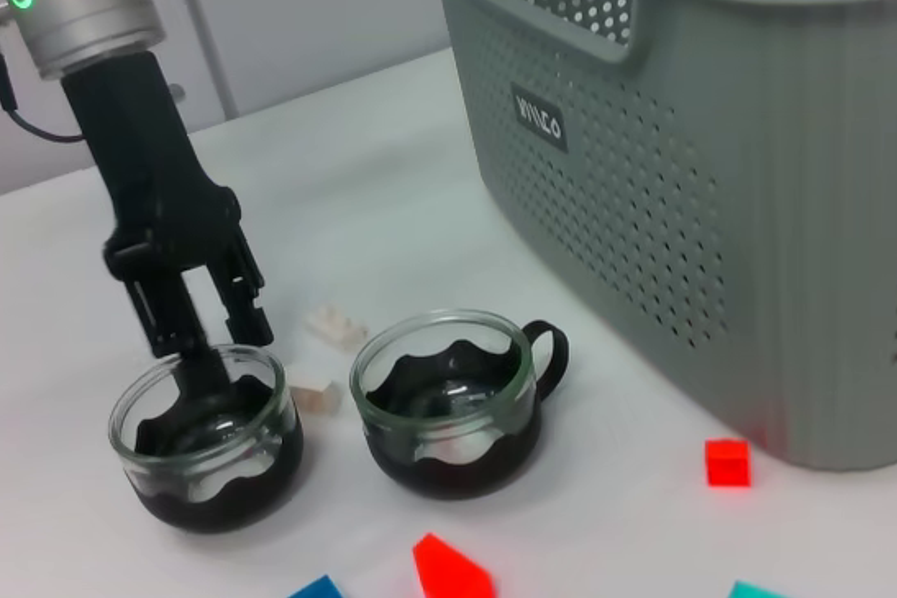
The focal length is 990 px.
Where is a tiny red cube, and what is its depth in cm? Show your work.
Pixel: (727, 456)
Opposite edges: (728, 441), (728, 485)
Span in the image = 485 − 441 = 44 px
True span ≈ 1.8 cm
Depth = focal length × true span / span in the image = 990 × 1.8 / 44 = 40.5 cm
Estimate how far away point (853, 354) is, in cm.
34.1
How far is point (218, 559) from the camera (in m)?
0.416
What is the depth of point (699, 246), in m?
0.370
